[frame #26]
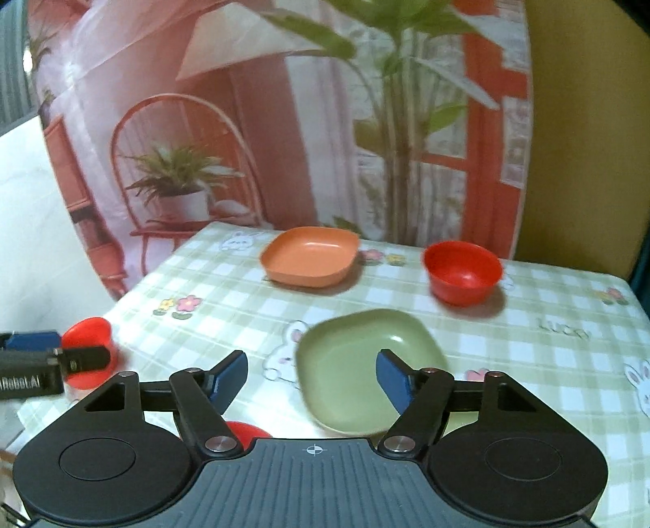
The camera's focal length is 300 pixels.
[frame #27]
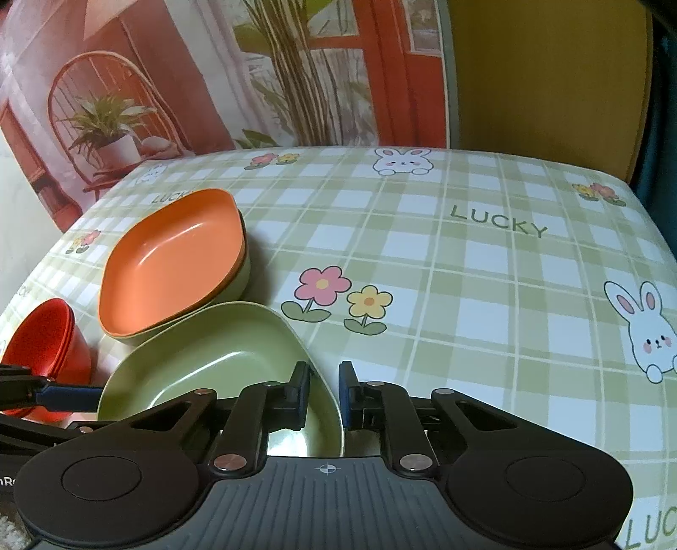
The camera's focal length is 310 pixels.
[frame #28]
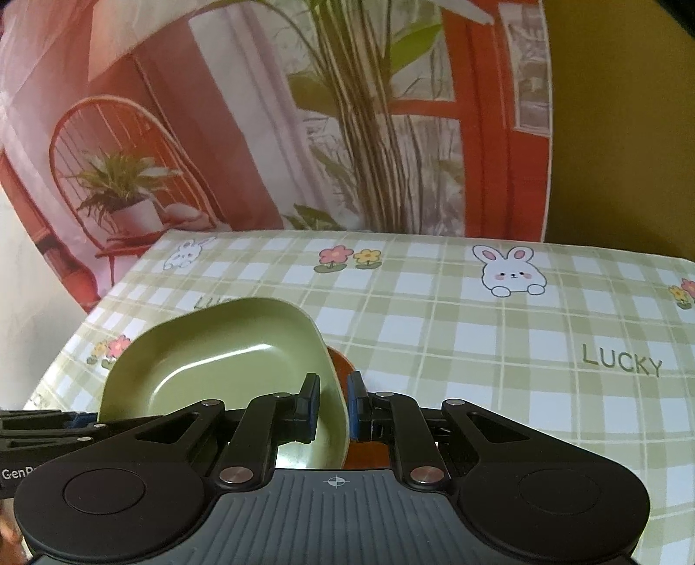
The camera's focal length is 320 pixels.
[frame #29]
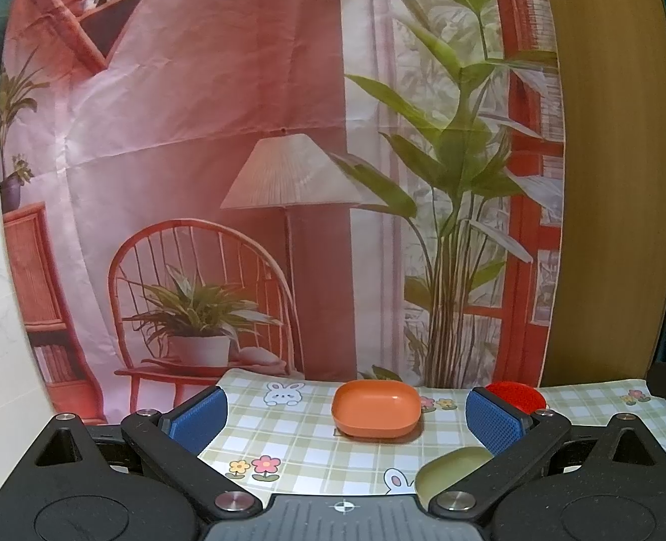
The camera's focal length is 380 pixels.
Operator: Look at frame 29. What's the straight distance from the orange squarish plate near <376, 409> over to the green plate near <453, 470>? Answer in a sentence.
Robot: The real-world distance between the orange squarish plate near <376, 409> and the green plate near <453, 470> is approximately 0.200 m.
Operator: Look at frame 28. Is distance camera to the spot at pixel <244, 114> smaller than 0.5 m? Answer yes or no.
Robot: Yes
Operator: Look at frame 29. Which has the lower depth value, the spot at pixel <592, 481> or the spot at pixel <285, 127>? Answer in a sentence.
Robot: In the depth comparison of the spot at pixel <592, 481> and the spot at pixel <285, 127>, the closer one is the spot at pixel <592, 481>.
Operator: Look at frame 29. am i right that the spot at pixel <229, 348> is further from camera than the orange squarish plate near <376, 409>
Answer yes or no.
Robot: Yes
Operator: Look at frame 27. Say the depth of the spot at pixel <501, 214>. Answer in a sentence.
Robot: As far as I can tell, the spot at pixel <501, 214> is 0.258 m from the camera.
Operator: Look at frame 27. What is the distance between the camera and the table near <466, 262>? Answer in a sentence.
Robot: The range from the camera to the table near <466, 262> is 0.228 m.
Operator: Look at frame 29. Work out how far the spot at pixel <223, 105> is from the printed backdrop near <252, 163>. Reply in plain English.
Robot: Straight-line distance, the spot at pixel <223, 105> to the printed backdrop near <252, 163>: 0.119 m.
